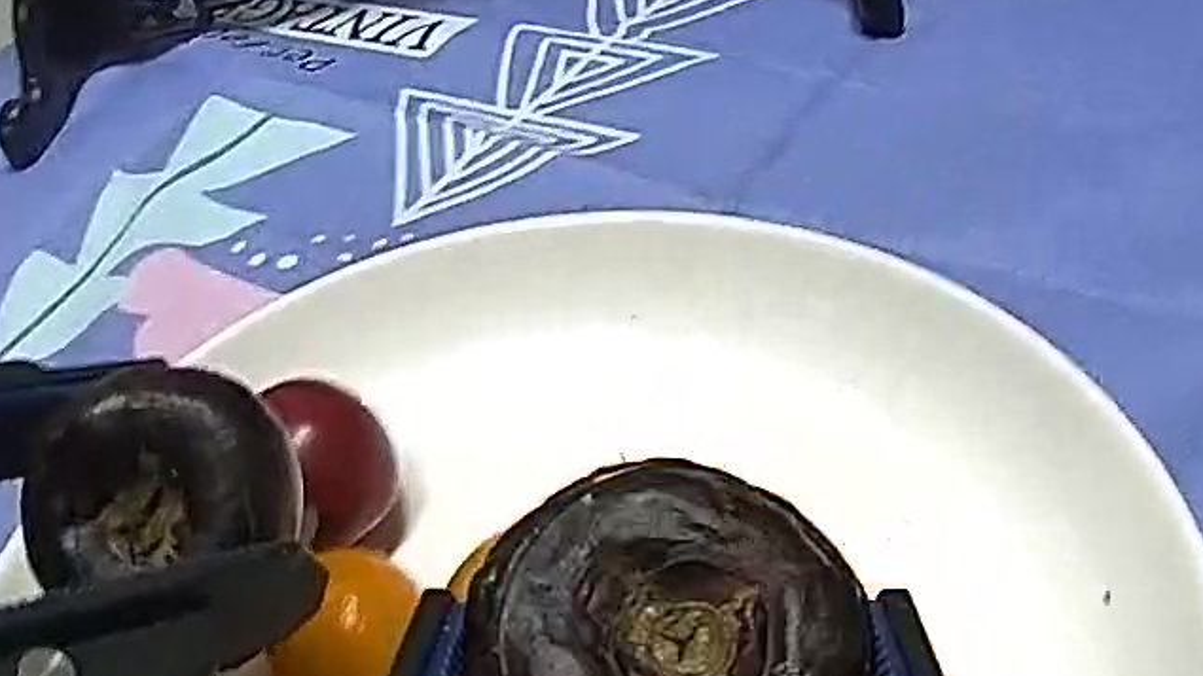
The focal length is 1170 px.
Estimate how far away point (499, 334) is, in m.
0.294
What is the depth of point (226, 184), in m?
0.407
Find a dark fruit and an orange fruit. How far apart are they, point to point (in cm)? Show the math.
Dark fruit: at (667, 640), depth ≈ 10.9 cm
Orange fruit: at (341, 658), depth ≈ 20.2 cm
Difference in the image plane ≈ 6.7 cm
Depth difference = 20.2 - 10.9 = 9.3 cm
Distance = √(difference in the image plane² + depth difference²) = √(6.7² + 9.3²) = 11.5 cm
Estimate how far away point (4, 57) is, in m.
0.548
